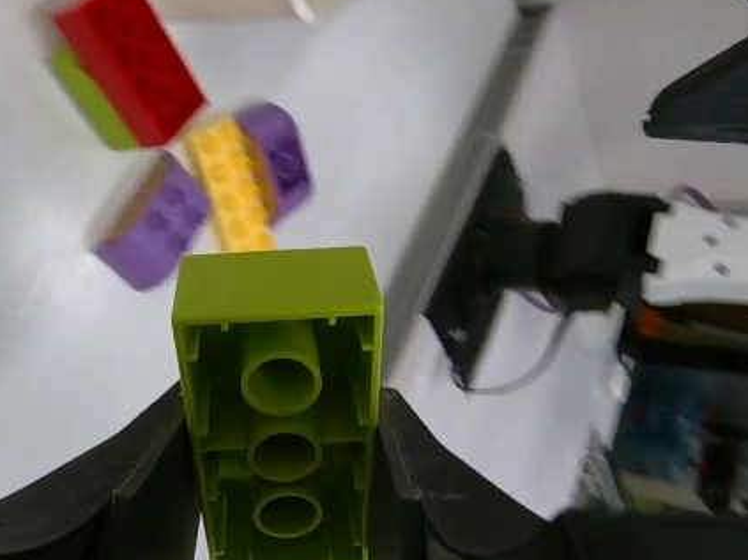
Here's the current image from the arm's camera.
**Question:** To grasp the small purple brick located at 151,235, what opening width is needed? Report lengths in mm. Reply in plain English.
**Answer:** Probably around 34 mm.

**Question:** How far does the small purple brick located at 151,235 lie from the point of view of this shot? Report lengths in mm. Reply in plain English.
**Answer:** It's 316 mm away.

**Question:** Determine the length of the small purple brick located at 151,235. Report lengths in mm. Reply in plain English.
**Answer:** It measures roughly 58 mm.

